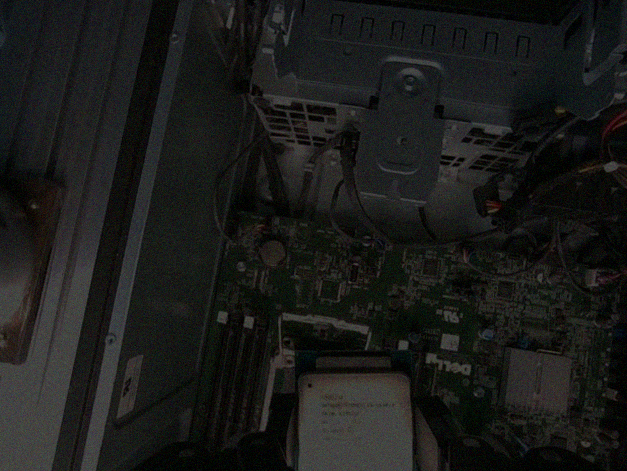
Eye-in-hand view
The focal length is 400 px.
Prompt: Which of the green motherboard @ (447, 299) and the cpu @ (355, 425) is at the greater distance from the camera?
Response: the green motherboard

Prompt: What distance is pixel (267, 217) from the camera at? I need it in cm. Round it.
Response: ~32 centimetres

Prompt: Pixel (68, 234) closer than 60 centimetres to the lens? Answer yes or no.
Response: yes

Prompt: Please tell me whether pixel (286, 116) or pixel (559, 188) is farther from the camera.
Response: pixel (286, 116)

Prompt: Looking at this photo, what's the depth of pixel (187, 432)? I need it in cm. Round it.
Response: ~31 centimetres

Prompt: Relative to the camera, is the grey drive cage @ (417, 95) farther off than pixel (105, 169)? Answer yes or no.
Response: no

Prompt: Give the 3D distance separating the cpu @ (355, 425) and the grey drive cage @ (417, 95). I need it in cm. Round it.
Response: ~19 centimetres

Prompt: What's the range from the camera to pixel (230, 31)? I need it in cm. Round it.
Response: ~24 centimetres

